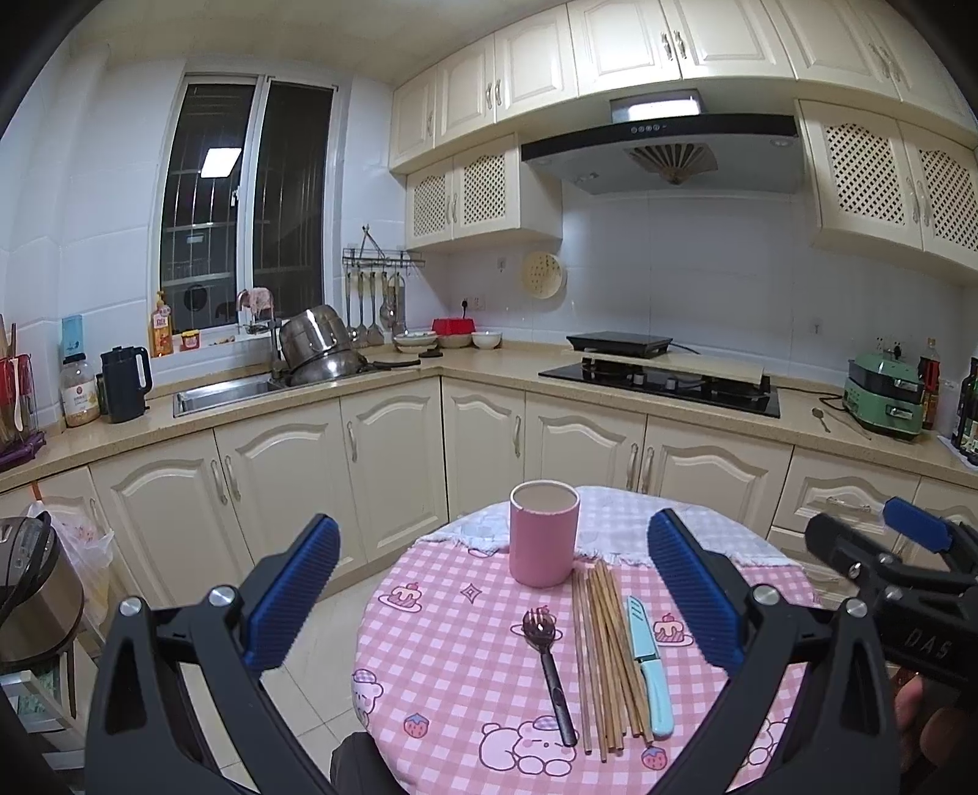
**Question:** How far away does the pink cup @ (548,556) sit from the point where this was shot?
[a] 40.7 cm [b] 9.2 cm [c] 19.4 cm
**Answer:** a

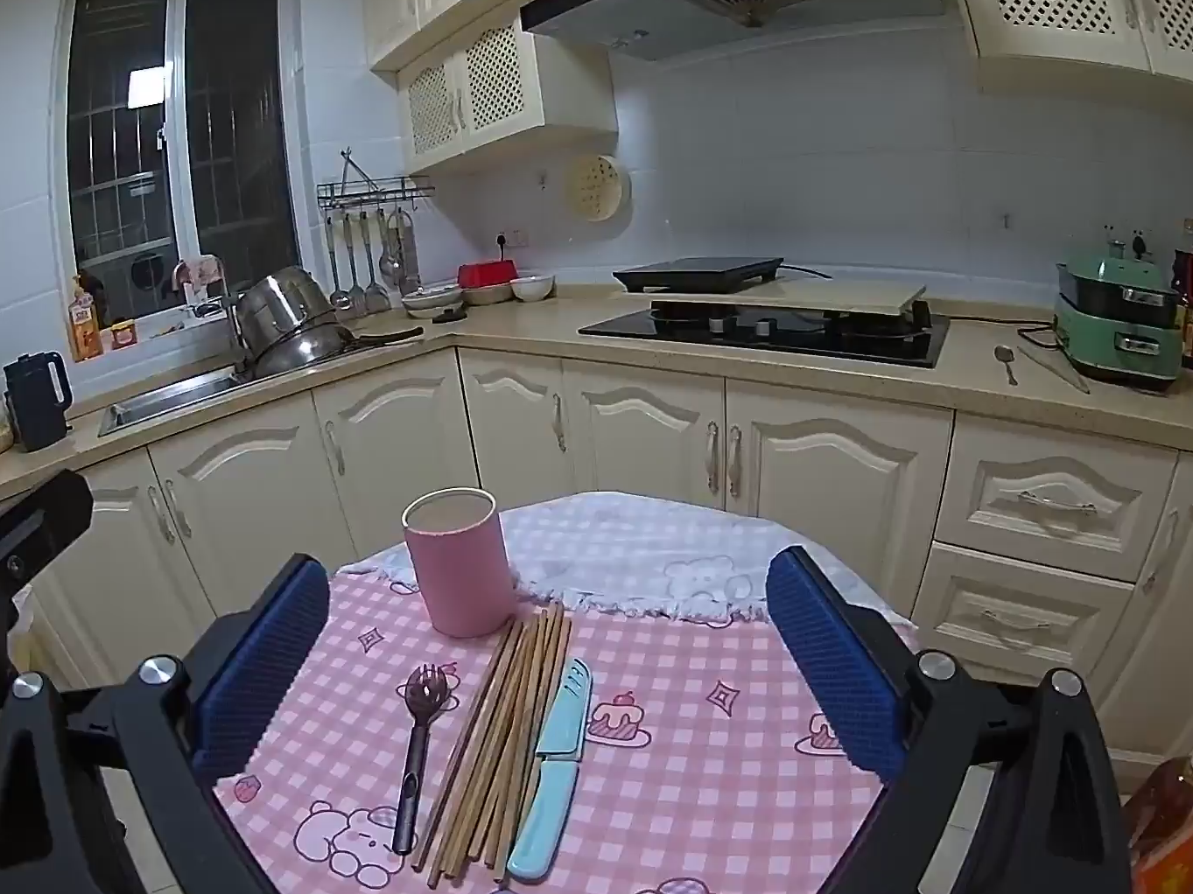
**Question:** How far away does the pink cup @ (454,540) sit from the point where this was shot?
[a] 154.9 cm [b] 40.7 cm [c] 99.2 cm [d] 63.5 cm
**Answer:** b

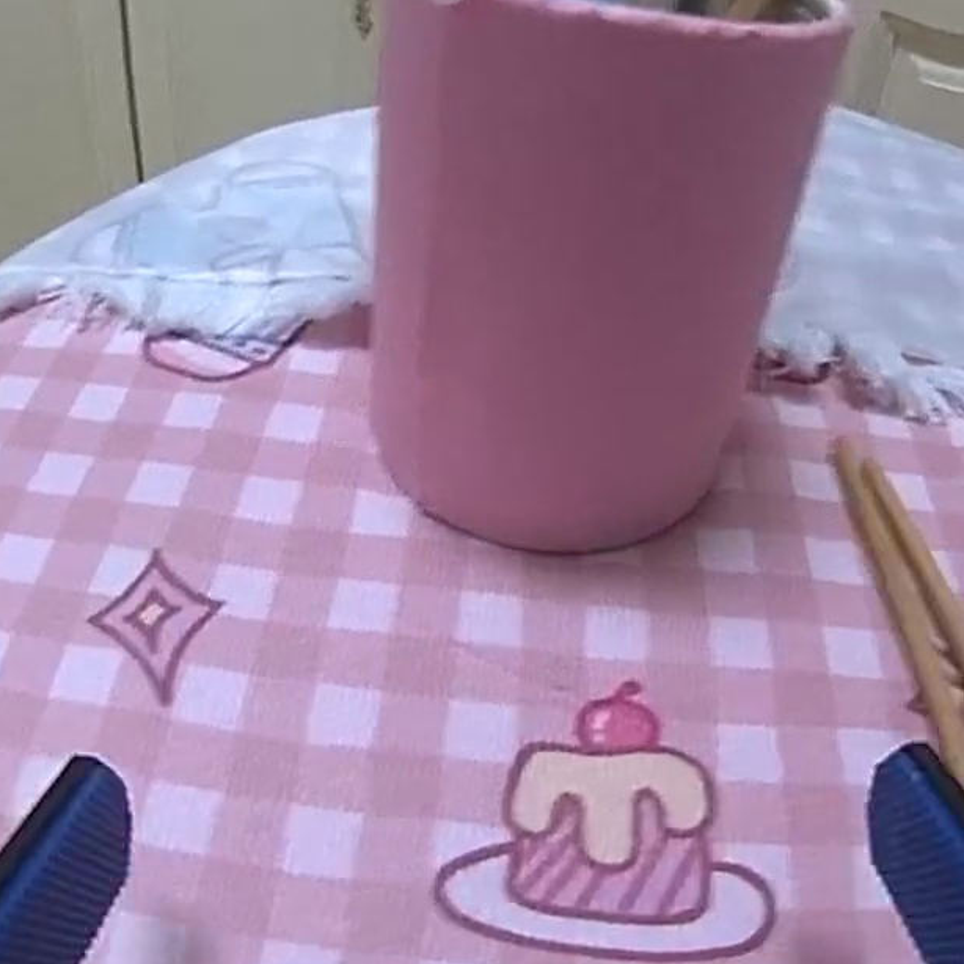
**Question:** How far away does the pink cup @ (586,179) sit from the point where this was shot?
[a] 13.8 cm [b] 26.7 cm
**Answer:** a

